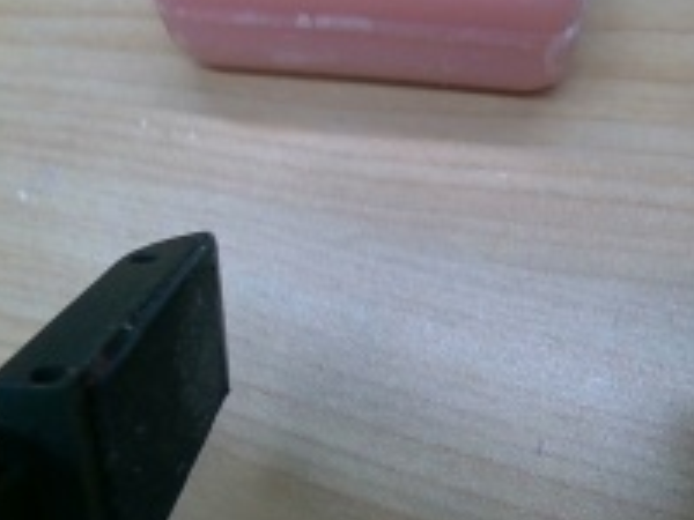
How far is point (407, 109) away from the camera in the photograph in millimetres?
145

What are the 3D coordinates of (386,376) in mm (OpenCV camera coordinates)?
(7, 18, 119)

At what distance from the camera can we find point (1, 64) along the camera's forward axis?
0.164 meters

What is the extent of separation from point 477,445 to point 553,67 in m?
0.068

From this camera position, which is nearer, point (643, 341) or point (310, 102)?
point (643, 341)

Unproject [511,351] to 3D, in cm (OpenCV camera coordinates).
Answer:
(2.6, 1.5, 11.8)

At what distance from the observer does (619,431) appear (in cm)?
11.0

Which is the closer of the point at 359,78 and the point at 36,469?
the point at 36,469

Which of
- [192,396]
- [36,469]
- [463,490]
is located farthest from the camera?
[463,490]

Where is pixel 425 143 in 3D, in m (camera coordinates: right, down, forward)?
(0.015, -0.022, 0.140)

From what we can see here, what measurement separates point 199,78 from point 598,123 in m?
0.079

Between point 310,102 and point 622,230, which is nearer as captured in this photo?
point 622,230

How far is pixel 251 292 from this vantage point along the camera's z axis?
130mm

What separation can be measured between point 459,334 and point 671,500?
0.040 meters

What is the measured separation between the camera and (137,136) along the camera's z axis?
14.9 cm

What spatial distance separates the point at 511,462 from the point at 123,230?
7.8cm

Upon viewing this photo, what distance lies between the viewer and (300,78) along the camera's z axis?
152mm

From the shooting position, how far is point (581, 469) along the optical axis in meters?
0.108

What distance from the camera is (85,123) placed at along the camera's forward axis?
153 mm

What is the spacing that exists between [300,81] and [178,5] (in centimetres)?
2.7

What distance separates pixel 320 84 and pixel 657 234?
0.232 feet

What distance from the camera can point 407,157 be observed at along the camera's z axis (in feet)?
0.457

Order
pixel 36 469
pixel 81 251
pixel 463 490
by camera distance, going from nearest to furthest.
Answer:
pixel 36 469 < pixel 463 490 < pixel 81 251
